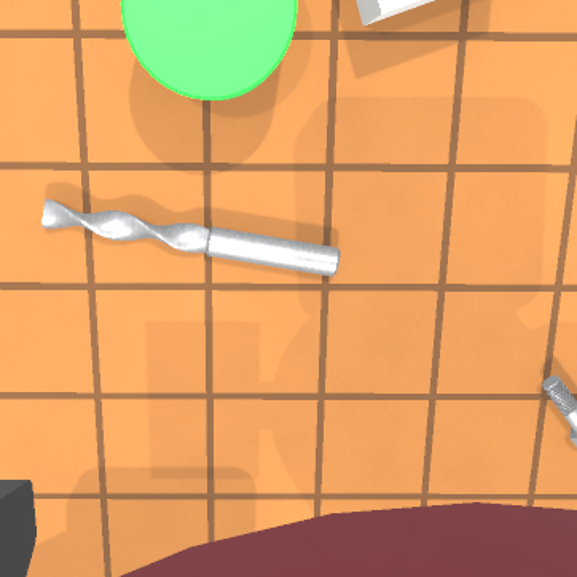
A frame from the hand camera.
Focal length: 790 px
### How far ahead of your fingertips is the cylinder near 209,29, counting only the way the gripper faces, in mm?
110 mm.

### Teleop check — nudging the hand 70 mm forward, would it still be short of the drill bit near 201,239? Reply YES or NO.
YES.

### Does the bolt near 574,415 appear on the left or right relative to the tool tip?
Right.

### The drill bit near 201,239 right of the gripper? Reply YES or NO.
NO.

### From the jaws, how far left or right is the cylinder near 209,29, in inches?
Left 0.6 in.

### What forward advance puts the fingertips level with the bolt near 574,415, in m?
0.145 m.

